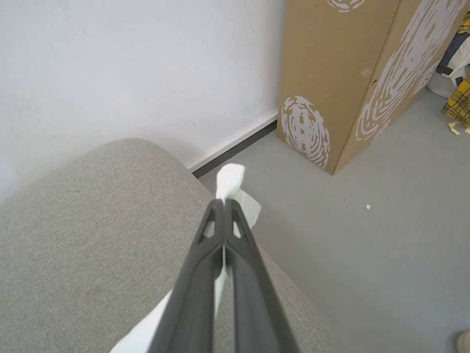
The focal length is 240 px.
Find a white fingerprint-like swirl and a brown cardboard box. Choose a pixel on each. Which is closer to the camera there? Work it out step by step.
White fingerprint-like swirl: pixel (305, 130), depth ~ 71.5 cm
Brown cardboard box: pixel (364, 45), depth ~ 45.5 cm
Comparison: 45.5 < 71.5
Closer to the camera: brown cardboard box
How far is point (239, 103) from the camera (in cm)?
71.5
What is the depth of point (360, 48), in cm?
46.3
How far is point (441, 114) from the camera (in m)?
0.808
